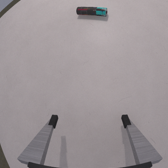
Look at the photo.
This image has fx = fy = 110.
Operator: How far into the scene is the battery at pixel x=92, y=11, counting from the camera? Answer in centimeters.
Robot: Somewhere near 19.8 cm.
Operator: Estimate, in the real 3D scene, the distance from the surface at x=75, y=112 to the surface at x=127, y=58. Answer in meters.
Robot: Around 0.131 m.
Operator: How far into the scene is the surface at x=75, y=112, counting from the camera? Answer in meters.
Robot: I'd say 0.177 m.
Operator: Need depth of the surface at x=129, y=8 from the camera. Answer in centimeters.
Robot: I'd estimate 19.8 cm.
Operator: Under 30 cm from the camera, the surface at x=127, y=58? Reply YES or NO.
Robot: YES
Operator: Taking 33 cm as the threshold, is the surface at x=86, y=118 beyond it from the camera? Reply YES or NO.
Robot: NO
